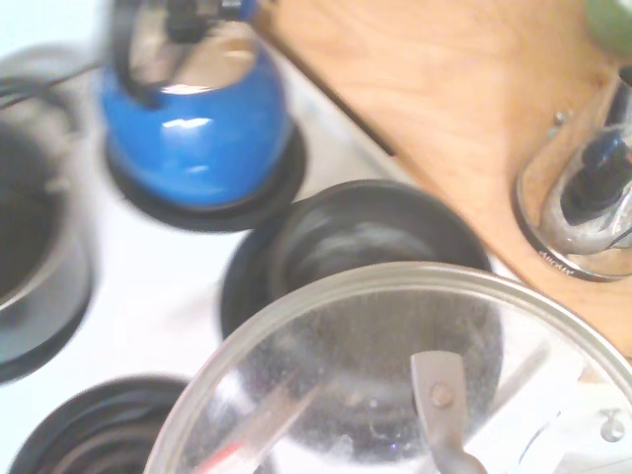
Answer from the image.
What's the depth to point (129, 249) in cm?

~51.8 cm

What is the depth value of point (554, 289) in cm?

~56.1 cm

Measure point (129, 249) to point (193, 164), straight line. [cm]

~9.8 cm

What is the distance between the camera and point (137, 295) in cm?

~49.7 cm

